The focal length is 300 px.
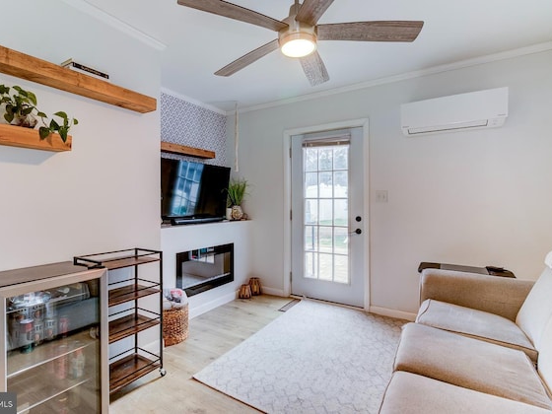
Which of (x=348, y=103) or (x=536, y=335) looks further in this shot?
(x=348, y=103)

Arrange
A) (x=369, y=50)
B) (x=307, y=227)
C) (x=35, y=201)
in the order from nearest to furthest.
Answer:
(x=35, y=201) < (x=369, y=50) < (x=307, y=227)

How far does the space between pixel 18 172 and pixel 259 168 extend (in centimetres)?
263

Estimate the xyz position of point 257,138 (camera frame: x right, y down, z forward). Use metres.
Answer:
(-0.24, -0.89, 3.92)

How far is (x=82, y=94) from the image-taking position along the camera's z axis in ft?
6.02

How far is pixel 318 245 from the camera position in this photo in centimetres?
360

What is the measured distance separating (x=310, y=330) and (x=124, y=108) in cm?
240

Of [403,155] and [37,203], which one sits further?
[403,155]

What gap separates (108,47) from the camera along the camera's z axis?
6.67ft

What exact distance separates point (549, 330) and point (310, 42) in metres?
1.84

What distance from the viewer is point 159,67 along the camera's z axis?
237cm

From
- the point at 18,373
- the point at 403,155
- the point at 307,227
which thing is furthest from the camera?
the point at 307,227

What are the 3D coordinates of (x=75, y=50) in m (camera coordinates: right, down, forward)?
(-1.27, -0.99, 1.85)

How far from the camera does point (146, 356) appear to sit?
7.32ft

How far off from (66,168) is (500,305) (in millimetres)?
2848

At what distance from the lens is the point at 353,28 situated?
1.60 m

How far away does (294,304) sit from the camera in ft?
11.5

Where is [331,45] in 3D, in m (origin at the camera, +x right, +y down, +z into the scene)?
(0.45, -1.30, 2.44)

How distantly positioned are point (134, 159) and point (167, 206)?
2.83 feet

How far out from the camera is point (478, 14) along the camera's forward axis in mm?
2069

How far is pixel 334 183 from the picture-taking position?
347 cm

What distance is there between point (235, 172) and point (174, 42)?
1.96 meters

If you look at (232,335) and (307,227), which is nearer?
(232,335)
